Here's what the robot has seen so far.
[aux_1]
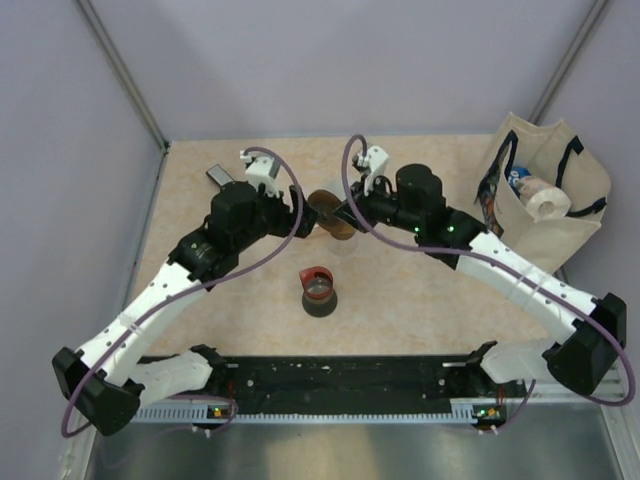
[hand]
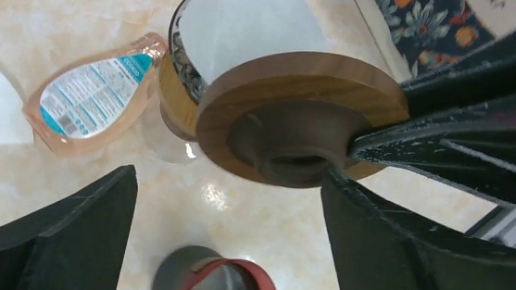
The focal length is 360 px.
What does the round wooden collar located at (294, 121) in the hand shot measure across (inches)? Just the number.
3.5
